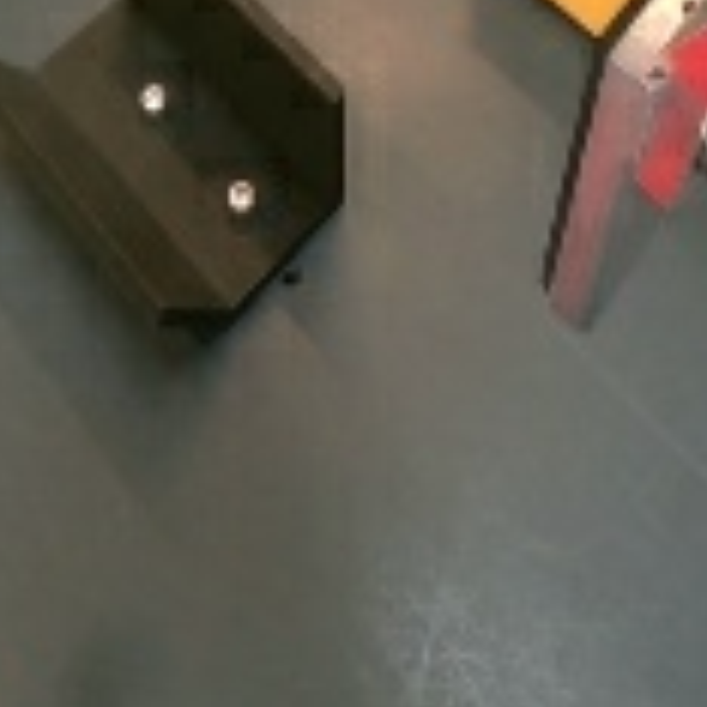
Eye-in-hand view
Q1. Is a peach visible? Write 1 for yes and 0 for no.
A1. 0

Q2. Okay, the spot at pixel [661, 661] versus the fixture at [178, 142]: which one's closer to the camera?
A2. the spot at pixel [661, 661]

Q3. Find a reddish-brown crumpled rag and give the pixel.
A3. I can't see the reddish-brown crumpled rag here.

